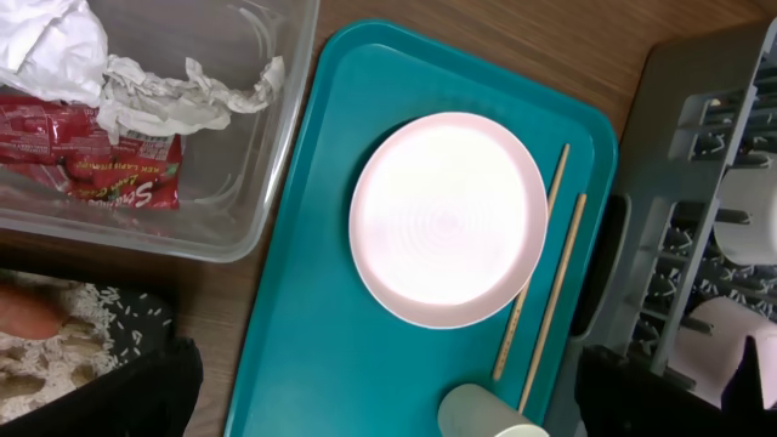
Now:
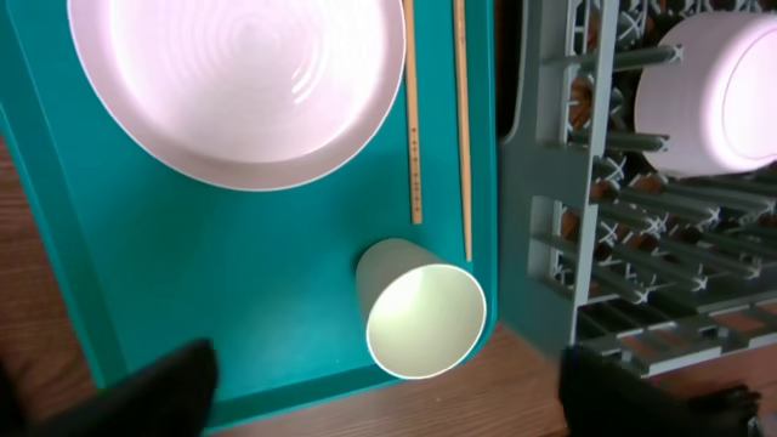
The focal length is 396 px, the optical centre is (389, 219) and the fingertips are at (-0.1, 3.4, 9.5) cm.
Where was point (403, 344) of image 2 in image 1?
out of view
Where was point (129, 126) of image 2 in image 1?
[358, 259]
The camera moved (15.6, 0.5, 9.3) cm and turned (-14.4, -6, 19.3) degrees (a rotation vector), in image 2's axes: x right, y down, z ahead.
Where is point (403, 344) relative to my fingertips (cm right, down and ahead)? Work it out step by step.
Match in image 1: out of view, so can't triangulate
Estimated depth ≈ 26.5 cm
Right of the camera = (x - centre x) · depth / focal length = (403 - 389) · 26.5 / 396 = 0.9 cm
Down from the camera = (y - centre y) · depth / focal length = (344 - 219) · 26.5 / 396 = 8.4 cm
Offset = (right, down, depth) - fingertips = (0.9, 8.4, 26.5) - (-0.1, 3.4, 9.5) = (1.0, 5.0, 17.0) cm
Between the fingers? no
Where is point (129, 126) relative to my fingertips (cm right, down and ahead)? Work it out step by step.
Match in image 1: (358, 259)
Lens distortion: small
With the camera's turn undone = (358, 259) rotated by (14.4, 6, -19.3) degrees = (397, 162)
Shift in x = 397 - 129 = 268 px
Pixels from centre = 397 - 389 = 8 px
Depth = (focal length · move right - pixels from centre · move ahead) / shift = (396 · 15.6 - 8 · 9.3) / 268 = (6177.6 - 74.4) / 268 = 6103.2 / 268 = 22.8 cm
Right of the camera ≈ -15.2 cm
Down from the camera ≈ -5.4 cm
Offset = (right, down, depth) - fingertips = (-15.2, -5.4, 22.8) - (-0.1, 3.4, 9.5) = (-15.1, -8.8, 13.3) cm
Between the fingers? no
